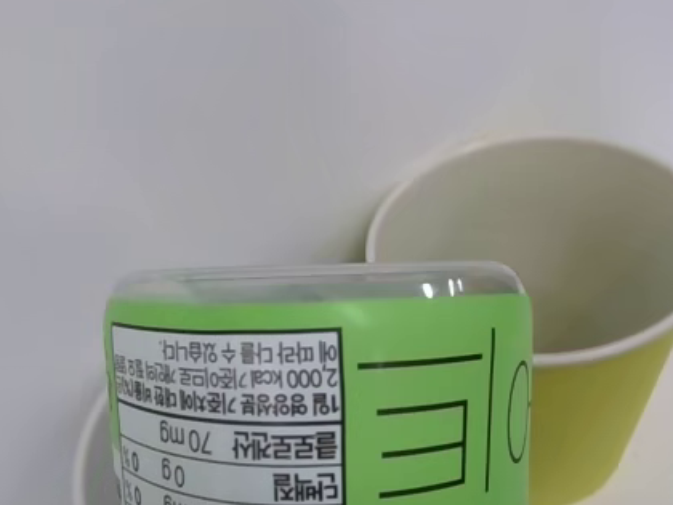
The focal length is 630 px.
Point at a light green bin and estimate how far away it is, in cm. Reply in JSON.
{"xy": [577, 303], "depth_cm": 48.4}
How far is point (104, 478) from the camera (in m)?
0.353
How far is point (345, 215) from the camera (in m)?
0.433
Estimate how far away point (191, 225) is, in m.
0.369
